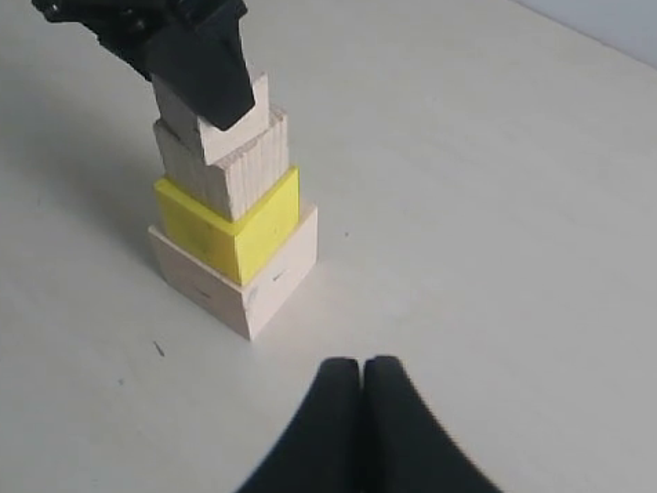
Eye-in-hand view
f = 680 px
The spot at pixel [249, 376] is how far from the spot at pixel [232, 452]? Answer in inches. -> 2.0 in.
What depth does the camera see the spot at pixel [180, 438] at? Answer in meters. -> 0.462 m.
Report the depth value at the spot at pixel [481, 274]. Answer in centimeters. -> 52.8 cm.
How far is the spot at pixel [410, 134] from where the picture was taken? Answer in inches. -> 23.4 in.
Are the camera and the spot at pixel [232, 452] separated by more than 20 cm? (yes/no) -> Yes.
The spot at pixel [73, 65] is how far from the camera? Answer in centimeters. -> 62.7 cm.
